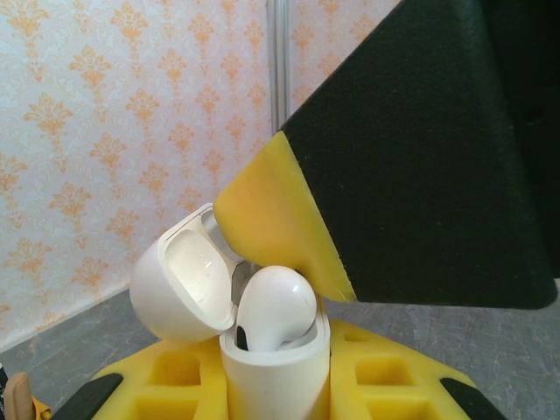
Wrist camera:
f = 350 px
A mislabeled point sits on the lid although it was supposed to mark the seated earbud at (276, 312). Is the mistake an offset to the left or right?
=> left
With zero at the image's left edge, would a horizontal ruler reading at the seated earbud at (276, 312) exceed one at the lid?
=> yes
